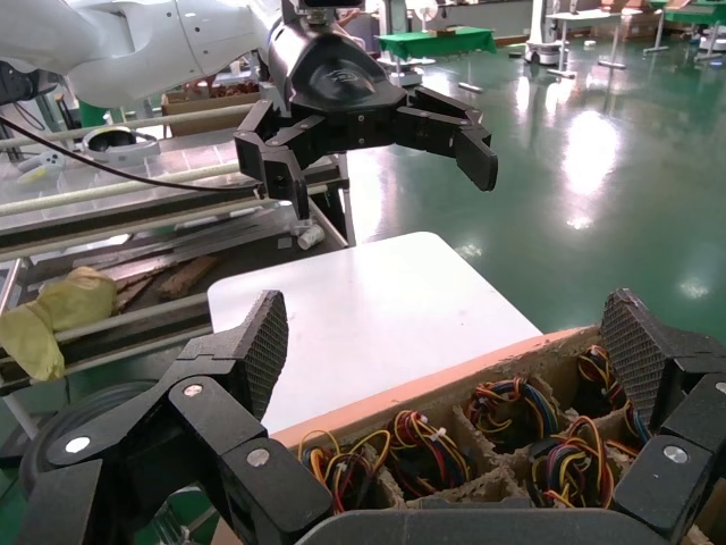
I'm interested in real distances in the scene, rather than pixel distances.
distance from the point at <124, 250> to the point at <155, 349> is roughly 488 millimetres
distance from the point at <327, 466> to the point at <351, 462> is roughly 20 millimetres
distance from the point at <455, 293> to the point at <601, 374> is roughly 521 millimetres
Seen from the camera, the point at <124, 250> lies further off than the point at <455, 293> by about 869 millimetres.
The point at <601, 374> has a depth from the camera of 462 millimetres.
